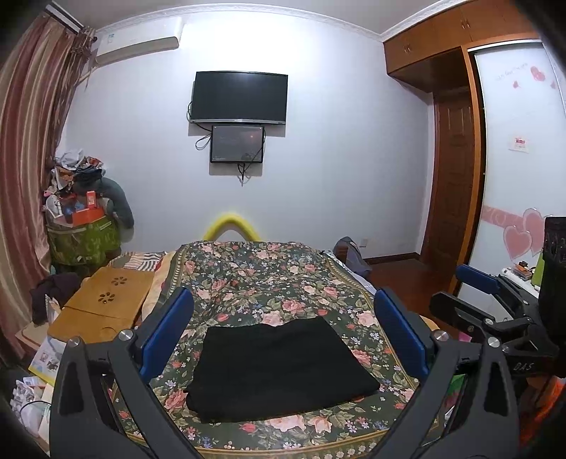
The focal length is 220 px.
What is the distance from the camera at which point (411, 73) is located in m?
1.455

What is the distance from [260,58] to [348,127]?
38.97 inches

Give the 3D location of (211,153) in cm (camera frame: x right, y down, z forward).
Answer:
(-53.4, -54.9, 147.2)

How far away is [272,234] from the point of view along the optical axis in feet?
6.051

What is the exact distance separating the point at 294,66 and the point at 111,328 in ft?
6.741

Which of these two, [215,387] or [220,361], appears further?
[220,361]

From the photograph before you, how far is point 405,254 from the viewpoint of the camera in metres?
2.314

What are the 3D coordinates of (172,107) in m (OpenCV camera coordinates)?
(-0.882, -0.948, 1.357)

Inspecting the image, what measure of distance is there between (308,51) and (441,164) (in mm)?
1781

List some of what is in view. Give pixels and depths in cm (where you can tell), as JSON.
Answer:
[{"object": "black garment", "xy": [279, 367], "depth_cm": 33.2}, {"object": "wooden lap table", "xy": [103, 307]}, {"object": "floral bedspread", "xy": [262, 279]}, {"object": "TV", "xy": [239, 97], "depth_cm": 140.0}]

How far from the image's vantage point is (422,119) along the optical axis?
187.5 cm

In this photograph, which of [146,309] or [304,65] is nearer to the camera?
[146,309]

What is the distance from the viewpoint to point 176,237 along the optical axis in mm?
1649

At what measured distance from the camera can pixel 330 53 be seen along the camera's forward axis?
148.3 cm

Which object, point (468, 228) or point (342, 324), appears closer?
point (342, 324)

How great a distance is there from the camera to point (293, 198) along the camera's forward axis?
1.797m

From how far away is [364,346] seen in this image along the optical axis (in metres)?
0.442

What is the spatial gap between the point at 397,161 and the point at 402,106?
2.032ft
